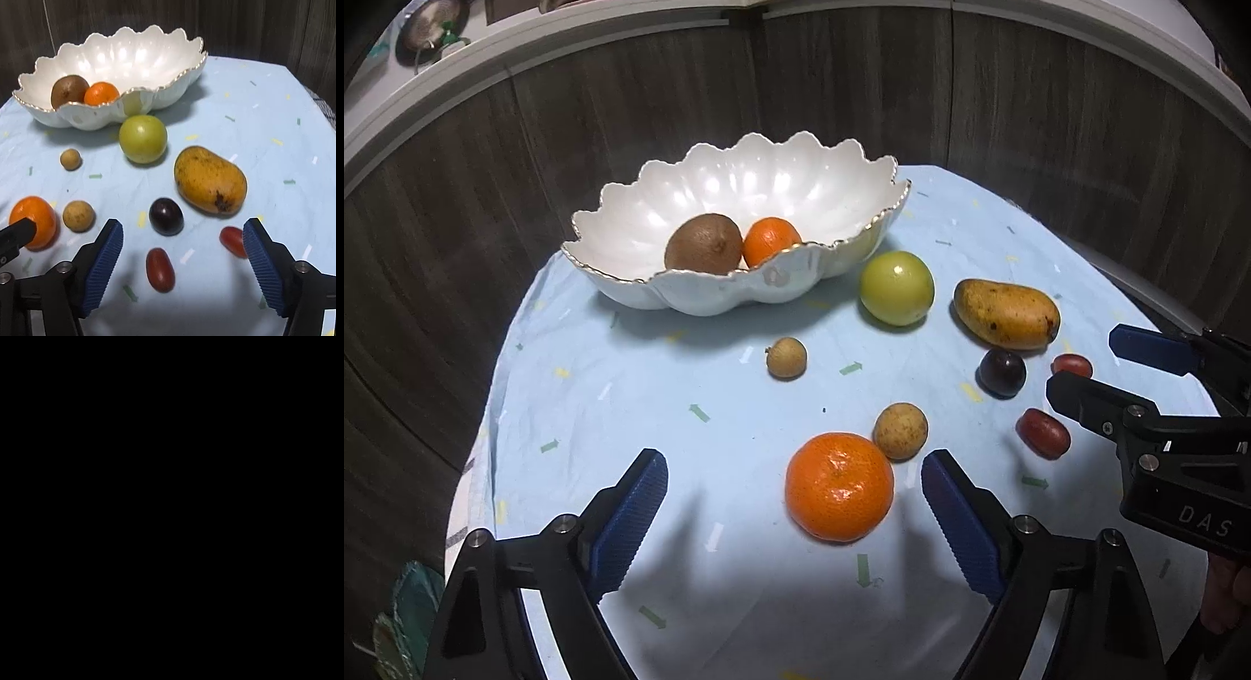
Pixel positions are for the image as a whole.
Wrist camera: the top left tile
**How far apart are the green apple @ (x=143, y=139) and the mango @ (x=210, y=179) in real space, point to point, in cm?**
It's about 7.3 cm.

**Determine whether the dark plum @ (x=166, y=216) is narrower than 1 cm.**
Nope.

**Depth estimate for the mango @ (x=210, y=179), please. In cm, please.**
Roughly 16.6 cm from the viewpoint.

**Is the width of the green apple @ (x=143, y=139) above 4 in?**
Nope.

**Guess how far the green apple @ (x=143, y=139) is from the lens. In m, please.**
The depth is 0.200 m.

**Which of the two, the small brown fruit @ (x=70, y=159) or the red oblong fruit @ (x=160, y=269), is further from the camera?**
The small brown fruit is more distant.

